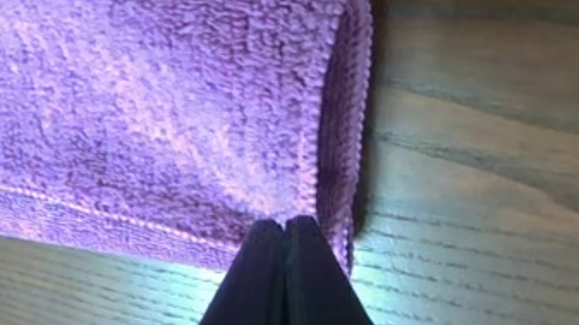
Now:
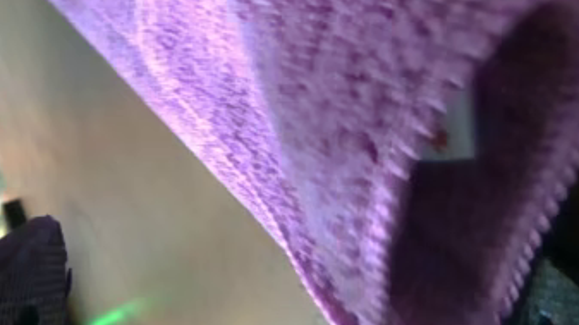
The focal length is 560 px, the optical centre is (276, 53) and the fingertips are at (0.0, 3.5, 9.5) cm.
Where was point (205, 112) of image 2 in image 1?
[56, 180]
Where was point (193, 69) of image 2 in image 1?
[25, 151]
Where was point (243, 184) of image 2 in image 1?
[119, 221]
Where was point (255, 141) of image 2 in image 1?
[122, 179]
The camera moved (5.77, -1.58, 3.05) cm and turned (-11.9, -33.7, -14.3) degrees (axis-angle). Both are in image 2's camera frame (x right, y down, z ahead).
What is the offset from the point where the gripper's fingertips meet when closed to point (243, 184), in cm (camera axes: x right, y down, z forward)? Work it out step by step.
Match in image 1: (119, 221)
Lens distortion: small
Without the rotation = (119, 221) rotated by (11.9, 33.7, 14.3) degrees = (434, 97)
Parallax in x = 434 − 243 = 191 px
Pixels from centre = 434 − 276 = 158 px
Depth = (focal length × move right − pixels from centre × move ahead) / parallax = (560 × 5.77 − 158 × 3.05) / 191 = (3231.2 − 481.9) / 191 = 2749.3 / 191 = 14.4 cm
Right of the camera = (x − centre x) × depth / focal length = (243 − 276) × 14.4 / 560 = -0.8 cm
Down from the camera = (y − centre y) × depth / focal length = (184 − 53) × 14.4 / 560 = 3.4 cm
From the fingertips = (right, down, depth) − fingertips = (-0.8, 3.4, 14.4) − (0.0, 3.5, 9.5) = (-0.8, -0.1, 4.9) cm
Between the fingers? no
